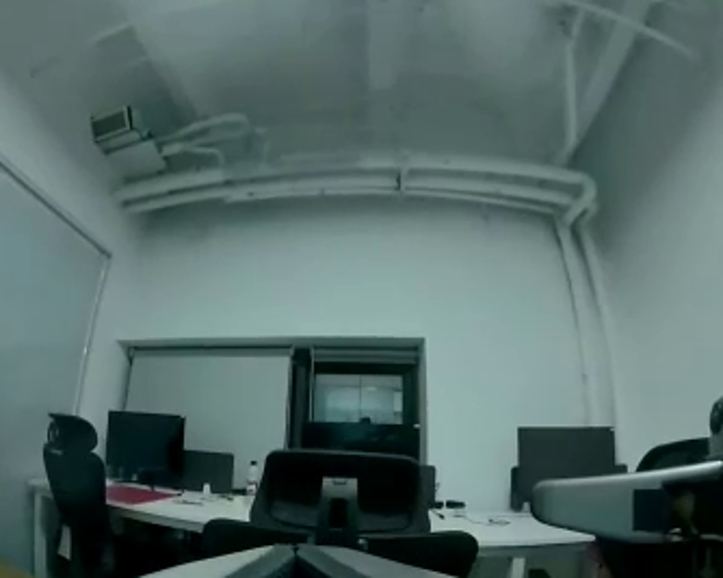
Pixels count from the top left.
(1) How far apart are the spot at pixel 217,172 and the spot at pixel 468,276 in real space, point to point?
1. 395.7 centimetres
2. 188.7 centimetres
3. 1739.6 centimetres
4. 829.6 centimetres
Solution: 2
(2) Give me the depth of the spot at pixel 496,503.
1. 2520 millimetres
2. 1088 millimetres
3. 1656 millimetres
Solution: 3
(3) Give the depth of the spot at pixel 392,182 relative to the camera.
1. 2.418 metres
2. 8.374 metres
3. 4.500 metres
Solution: 1
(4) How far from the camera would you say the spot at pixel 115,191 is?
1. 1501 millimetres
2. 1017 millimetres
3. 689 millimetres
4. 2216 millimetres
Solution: 4
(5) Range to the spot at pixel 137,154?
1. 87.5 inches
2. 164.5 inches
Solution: 1
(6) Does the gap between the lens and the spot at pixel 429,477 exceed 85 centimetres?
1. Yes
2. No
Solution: 1
